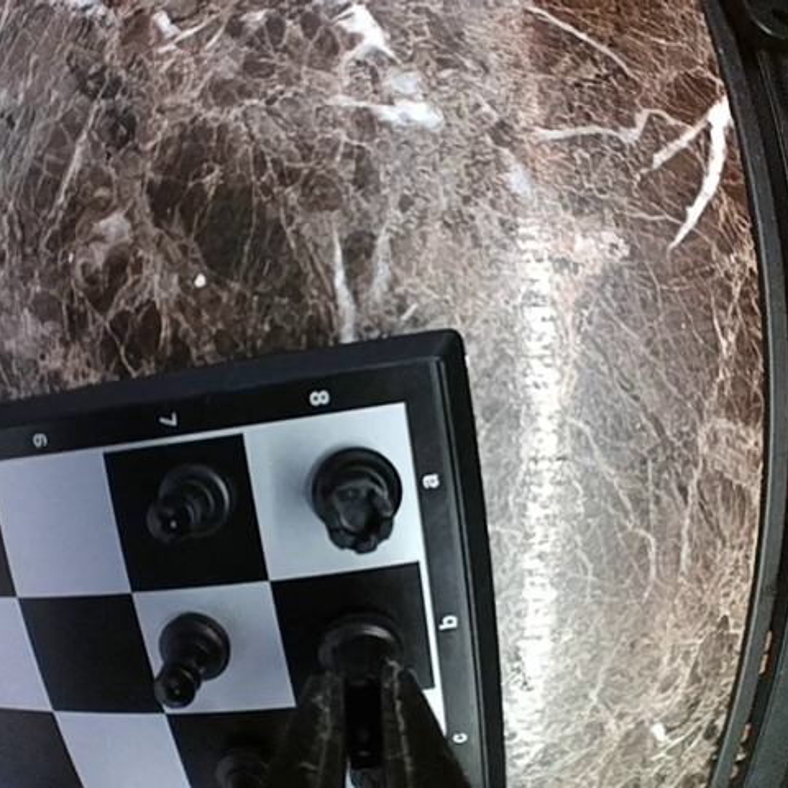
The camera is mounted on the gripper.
Euclidean distance to the black pawn seen at (194, 644) from fingertips:
3.7 centimeters.
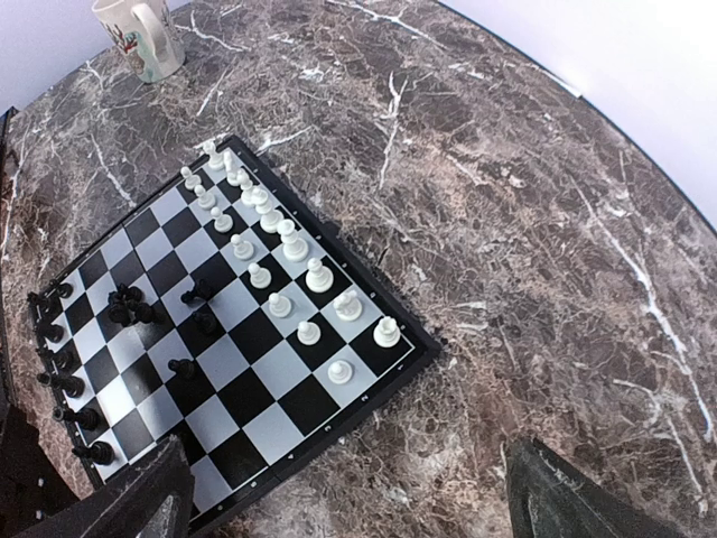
Euclidean distance to the black pawn seen at (101, 453) from fingertips:
24.8 centimeters.
